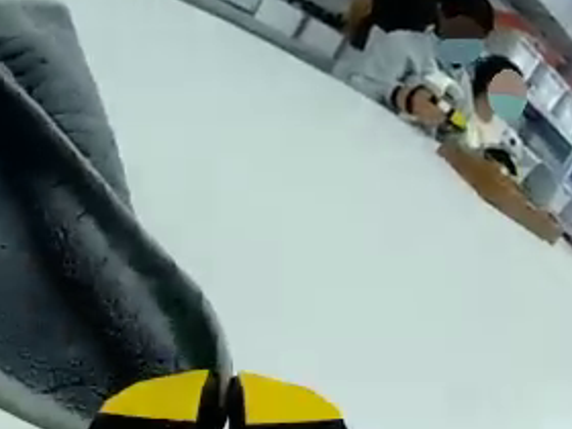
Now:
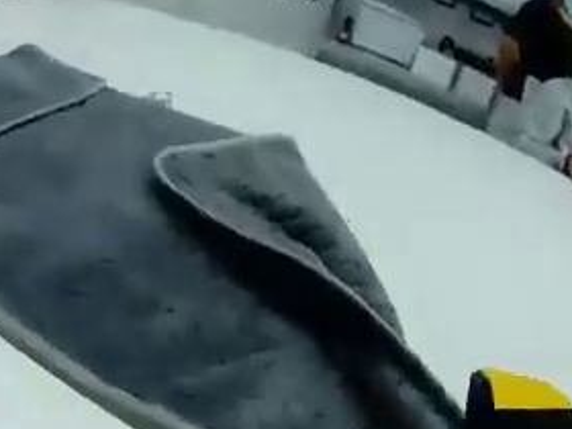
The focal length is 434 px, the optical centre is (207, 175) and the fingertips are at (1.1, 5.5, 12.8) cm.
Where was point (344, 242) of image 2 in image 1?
[72, 78]
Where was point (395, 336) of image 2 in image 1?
[110, 193]
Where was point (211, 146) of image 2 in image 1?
out of view
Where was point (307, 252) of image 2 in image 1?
[19, 84]
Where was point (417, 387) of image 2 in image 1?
[134, 262]
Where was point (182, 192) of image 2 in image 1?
out of view
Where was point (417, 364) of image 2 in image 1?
[138, 235]
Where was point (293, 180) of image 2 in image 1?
[53, 41]
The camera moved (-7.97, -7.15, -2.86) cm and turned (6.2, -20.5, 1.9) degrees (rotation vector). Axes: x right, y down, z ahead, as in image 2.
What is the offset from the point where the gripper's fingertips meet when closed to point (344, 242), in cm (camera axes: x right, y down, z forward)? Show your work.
Match in image 1: (72, 78)
Lens distortion: too large to triangulate
Depth ≈ 28.7 cm
Right of the camera ≈ 9.4 cm
Down from the camera ≈ 4.6 cm
From the fingertips = (right, down, depth) - fingertips = (9.4, 4.6, 28.7) - (1.1, 5.5, 12.8) = (8.3, -0.9, 15.9) cm
Between the fingers? no
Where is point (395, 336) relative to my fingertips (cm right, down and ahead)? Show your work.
Match in image 1: (110, 193)
Lens distortion: too large to triangulate
Depth ≈ 19.9 cm
Right of the camera ≈ 9.7 cm
Down from the camera ≈ 8.3 cm
From the fingertips = (right, down, depth) - fingertips = (9.7, 8.3, 19.9) - (1.1, 5.5, 12.8) = (8.6, 2.8, 7.1) cm
Between the fingers? no
